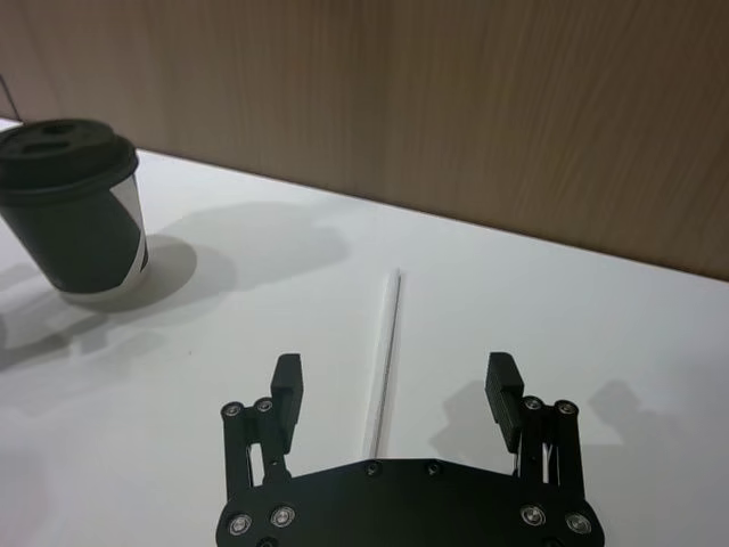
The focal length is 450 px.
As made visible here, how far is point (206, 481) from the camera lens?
0.727ft

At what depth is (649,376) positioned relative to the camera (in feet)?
0.941

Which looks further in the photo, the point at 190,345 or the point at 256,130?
the point at 256,130

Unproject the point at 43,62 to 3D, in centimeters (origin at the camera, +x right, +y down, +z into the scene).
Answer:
(-35.2, -23.1, 48.4)

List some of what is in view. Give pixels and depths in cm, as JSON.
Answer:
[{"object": "straw", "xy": [387, 342], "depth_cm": 29.7}]

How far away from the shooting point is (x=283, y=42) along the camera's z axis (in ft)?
1.242

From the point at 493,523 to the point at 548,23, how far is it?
0.320m

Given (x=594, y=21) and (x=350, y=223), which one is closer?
(x=594, y=21)

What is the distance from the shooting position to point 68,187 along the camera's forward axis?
0.250 meters

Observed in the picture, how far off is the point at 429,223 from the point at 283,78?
7.30 inches

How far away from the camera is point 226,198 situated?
0.434m

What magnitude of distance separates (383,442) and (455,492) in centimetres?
14.0

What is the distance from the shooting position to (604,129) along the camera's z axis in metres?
0.329

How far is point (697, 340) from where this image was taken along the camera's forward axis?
0.313m

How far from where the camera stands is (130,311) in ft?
1.008

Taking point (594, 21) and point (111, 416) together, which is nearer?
point (111, 416)

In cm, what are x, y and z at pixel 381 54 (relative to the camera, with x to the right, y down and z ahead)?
(1.1, -17.6, 35.6)

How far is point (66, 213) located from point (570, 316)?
13.23 inches
